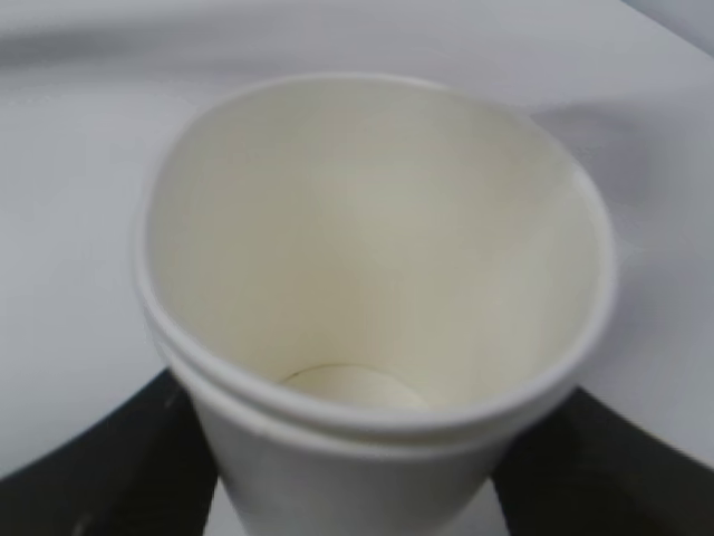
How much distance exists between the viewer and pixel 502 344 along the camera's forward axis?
0.108 metres

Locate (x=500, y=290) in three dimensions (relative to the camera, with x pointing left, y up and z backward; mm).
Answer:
(-28, -8, -108)

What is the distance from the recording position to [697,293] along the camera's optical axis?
0.232m

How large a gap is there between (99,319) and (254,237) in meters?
0.135

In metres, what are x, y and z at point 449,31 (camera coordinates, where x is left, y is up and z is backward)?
(-0.069, 0.166, -0.423)

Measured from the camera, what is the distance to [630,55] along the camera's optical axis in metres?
0.399

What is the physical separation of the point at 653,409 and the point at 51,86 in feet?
1.230

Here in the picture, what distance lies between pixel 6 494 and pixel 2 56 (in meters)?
0.412

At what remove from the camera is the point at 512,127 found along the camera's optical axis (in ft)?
0.324

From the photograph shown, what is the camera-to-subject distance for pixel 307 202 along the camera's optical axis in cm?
11.9

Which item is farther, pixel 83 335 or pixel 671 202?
pixel 671 202

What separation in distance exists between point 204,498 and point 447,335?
0.201 ft

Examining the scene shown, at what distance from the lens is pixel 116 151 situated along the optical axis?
0.304 m

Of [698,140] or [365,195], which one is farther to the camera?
[698,140]

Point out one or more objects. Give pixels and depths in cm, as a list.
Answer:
- cup [368,257]: 13.0 cm

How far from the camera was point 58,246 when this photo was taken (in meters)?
0.250

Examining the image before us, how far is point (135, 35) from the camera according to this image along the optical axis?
407mm

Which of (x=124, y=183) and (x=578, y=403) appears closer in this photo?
(x=578, y=403)
